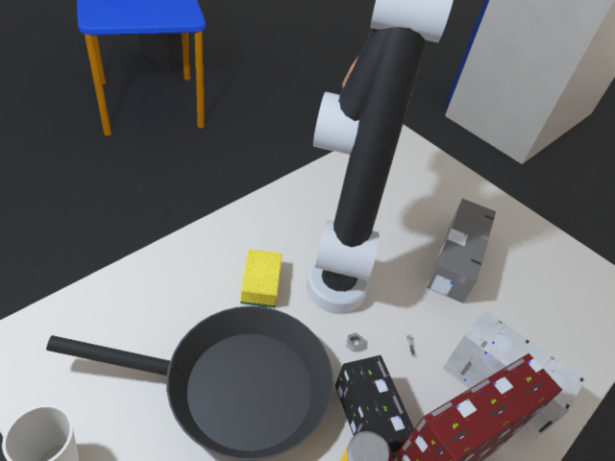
Q1. Distance of the sponge near <260, 279> from the lens, in centimetres?
A1. 87.1 cm

Q2. Give me the depth of the nut near <356, 338>. Use centimetres.
A2. 85.5 cm

Q3. What distance separates the box near <462, 251> from the nut near <356, 338>, in centimetres?
A3. 26.0 cm

Q4. Estimate the distance from the camera to the spot at <318, 354>. Use centimetres.
A4. 79.3 cm

Q5. please estimate depth for the box near <462, 251>
Use centimetres.
A5. 93.6 cm

Q6. Looking at this photo, what's the depth of the spot at <7, 37>, in centimetres?
A6. 249.1 cm

Q7. Along the viewing direction, how far away is the spot at <325, 283>, in centimetres?
A7. 88.5 cm

